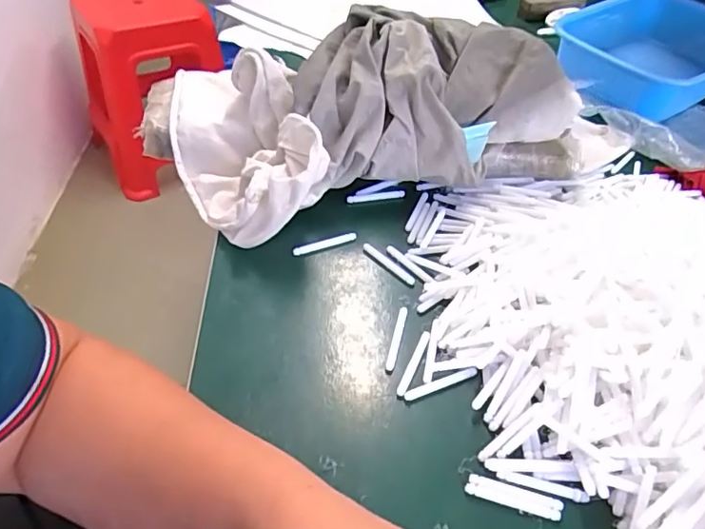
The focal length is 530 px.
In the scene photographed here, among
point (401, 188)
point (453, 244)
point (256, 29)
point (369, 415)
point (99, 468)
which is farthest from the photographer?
point (256, 29)

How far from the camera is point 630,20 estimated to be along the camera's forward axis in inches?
30.49

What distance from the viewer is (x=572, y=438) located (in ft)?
1.086

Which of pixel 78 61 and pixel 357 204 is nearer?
pixel 357 204

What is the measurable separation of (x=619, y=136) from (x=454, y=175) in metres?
0.267

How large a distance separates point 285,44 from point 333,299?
18.84 inches

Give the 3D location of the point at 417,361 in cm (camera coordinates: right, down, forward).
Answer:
(4.9, 7.2, 39.4)

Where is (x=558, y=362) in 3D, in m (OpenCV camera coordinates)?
(0.148, 0.070, 0.369)

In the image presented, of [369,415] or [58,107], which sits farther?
[58,107]

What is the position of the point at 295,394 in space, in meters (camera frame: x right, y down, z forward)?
(-0.040, 0.091, 0.375)

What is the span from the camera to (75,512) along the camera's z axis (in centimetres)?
29.9

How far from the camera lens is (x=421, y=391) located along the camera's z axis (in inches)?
14.81

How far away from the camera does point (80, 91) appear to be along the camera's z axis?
1605 millimetres

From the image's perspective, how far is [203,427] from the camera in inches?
10.92

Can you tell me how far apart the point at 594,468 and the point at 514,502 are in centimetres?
5.4

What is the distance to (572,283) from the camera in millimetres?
411

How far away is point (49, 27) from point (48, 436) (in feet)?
5.347

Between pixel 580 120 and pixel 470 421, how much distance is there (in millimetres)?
443

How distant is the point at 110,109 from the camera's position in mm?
1476

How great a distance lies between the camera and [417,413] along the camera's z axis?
0.368 m

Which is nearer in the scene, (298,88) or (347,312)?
(347,312)

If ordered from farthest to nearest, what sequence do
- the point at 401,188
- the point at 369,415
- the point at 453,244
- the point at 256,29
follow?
the point at 256,29
the point at 401,188
the point at 453,244
the point at 369,415

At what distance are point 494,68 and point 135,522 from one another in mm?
465
